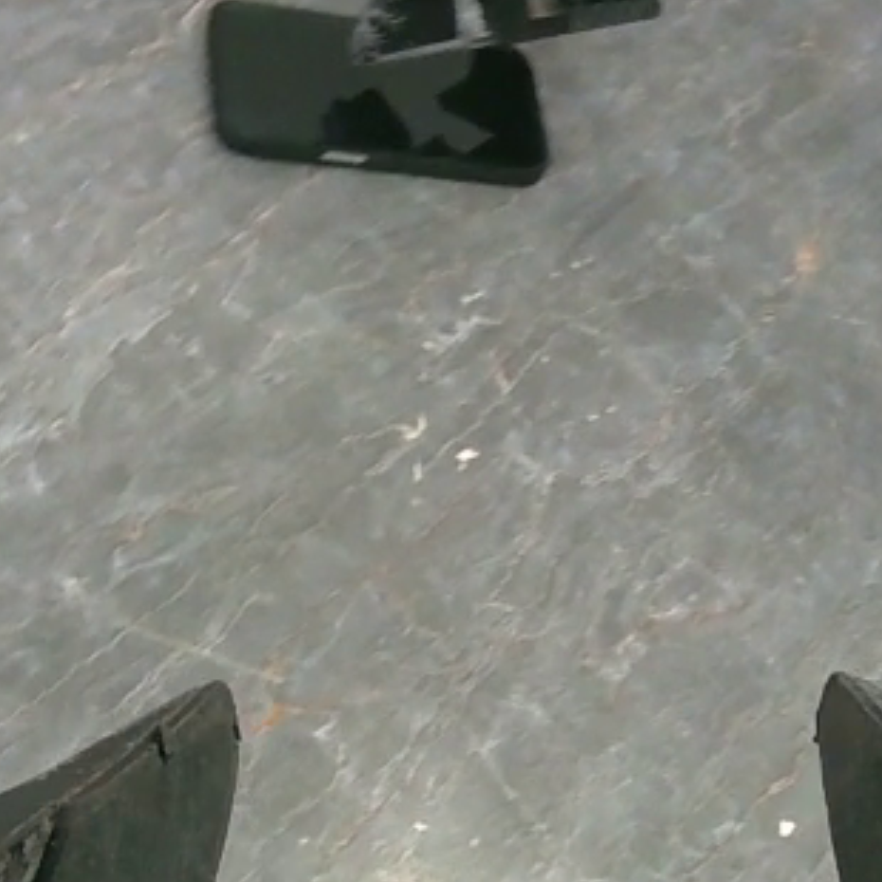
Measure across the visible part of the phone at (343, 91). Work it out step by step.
Real size ≈ 15.0 cm
Endpoints: (210, 73), (542, 120)
Size in pixels = √((542 − 210)² + (120 − 73)²) = 335 px
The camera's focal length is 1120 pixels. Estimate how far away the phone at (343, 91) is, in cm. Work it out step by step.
Distance = focal length × real size ÷ size in pixels = 1120 × 15.0 ÷ 335 = 50.1 cm
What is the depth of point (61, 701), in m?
0.374
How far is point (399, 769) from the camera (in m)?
0.410
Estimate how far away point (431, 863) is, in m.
0.403
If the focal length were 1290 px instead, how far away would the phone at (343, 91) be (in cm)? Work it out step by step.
Distance = focal length × real size ÷ size in pixels = 1290 × 15.0 ÷ 335 = 57.8 cm
